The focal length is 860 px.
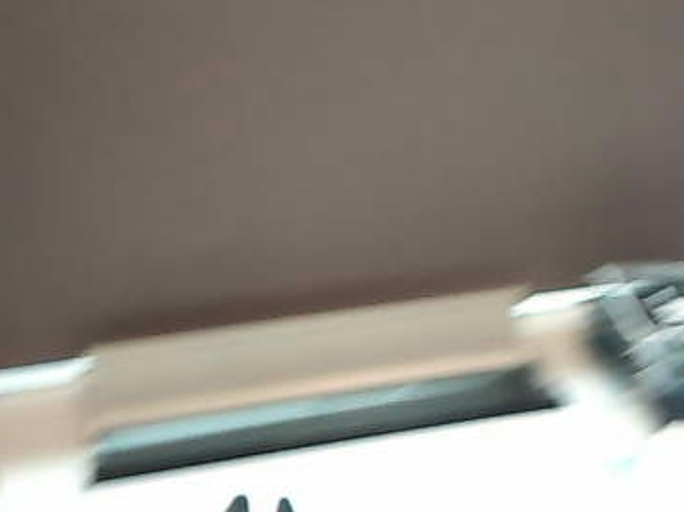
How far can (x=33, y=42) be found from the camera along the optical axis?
597 mm

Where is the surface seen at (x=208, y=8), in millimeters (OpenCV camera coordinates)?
(-96, -178, 611)

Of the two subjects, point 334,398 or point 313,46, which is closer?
point 313,46

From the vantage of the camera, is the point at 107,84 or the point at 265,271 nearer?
the point at 107,84

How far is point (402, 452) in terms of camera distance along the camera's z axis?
65.0cm

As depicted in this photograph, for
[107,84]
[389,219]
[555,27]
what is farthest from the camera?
[389,219]

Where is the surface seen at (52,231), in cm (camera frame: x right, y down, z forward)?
(-22.2, -1.9, 66.6)

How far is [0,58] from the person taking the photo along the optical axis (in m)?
0.598

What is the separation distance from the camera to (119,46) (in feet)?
2.002

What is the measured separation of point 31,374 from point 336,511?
0.957 feet

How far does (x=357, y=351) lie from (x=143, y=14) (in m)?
0.319

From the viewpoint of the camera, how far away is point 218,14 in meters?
0.614

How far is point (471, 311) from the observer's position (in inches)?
28.98

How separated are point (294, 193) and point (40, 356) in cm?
24.6

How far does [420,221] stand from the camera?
72.8 cm

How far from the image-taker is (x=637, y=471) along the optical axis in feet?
2.041

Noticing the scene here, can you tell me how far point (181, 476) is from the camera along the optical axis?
0.637m

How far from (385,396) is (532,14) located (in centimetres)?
32.6

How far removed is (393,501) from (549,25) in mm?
377

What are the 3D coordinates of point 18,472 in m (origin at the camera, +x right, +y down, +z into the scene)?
(-0.235, 0.157, 0.648)

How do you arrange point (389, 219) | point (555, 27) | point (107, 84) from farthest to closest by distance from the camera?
point (389, 219)
point (555, 27)
point (107, 84)

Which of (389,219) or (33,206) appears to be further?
(389,219)

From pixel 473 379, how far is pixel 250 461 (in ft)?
0.646
